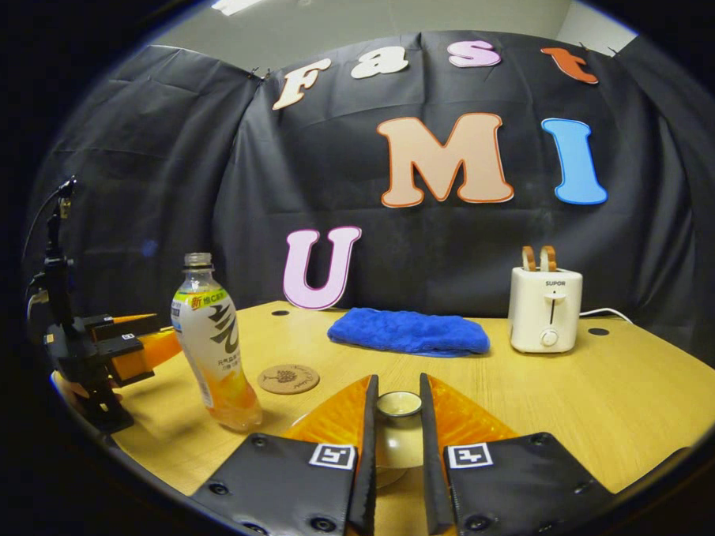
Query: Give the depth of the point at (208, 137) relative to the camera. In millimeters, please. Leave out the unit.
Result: 932
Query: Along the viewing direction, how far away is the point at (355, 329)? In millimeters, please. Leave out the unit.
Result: 527
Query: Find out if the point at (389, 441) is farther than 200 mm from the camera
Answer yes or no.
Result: no
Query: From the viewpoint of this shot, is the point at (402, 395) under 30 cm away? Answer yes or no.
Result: yes
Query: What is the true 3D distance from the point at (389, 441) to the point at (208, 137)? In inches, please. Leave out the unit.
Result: 55
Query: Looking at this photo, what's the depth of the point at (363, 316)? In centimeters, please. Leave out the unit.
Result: 59
